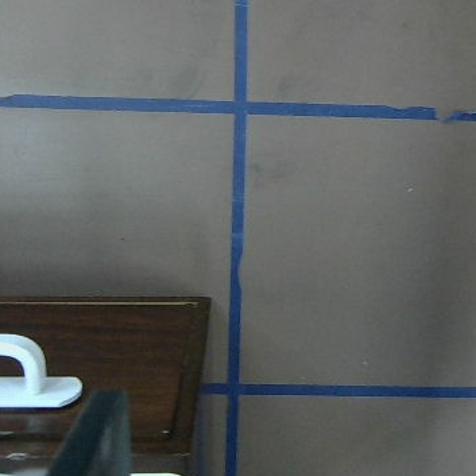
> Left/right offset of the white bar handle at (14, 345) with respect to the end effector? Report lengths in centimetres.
left: 15.3
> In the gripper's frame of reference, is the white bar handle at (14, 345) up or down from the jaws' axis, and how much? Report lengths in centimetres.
down: 5.6
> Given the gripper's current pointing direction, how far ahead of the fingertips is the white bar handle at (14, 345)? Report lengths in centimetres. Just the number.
18.1
